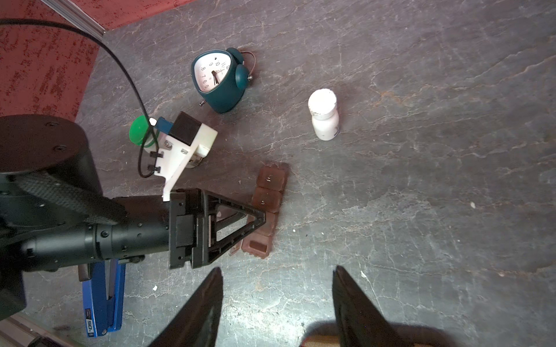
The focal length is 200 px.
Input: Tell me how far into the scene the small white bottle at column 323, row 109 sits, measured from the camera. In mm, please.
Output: 220
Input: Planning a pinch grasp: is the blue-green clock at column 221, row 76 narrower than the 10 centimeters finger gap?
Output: yes
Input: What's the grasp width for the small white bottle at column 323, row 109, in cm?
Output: 3
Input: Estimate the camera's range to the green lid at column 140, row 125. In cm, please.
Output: 27
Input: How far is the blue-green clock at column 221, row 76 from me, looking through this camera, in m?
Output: 0.32
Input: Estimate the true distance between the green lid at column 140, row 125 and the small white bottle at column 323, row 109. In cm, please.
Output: 24
